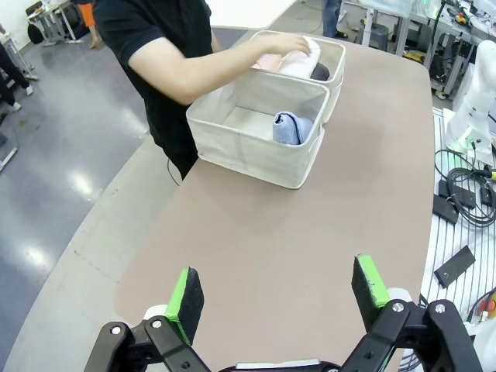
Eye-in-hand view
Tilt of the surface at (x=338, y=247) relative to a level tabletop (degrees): 0
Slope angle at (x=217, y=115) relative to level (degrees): 88
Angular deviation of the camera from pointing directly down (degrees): 34
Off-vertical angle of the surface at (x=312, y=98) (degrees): 0
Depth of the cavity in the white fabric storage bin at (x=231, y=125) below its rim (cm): 13.4
